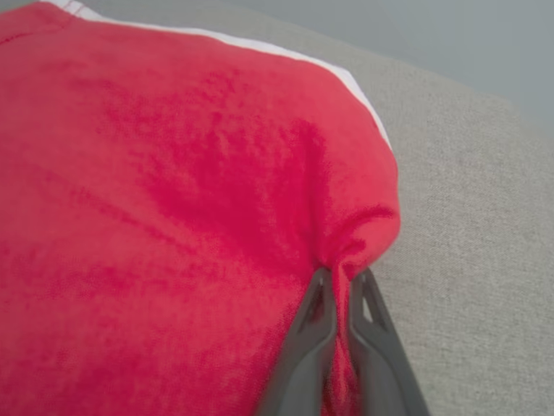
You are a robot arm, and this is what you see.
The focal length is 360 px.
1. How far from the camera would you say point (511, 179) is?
8.6 inches
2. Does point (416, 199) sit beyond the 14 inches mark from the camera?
No
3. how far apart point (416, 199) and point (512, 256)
2.4 inches
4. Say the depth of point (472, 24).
20.3 inches
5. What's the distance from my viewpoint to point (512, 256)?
6.9 inches
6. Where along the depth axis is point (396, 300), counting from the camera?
5.8 inches
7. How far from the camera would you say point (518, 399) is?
5.0 inches
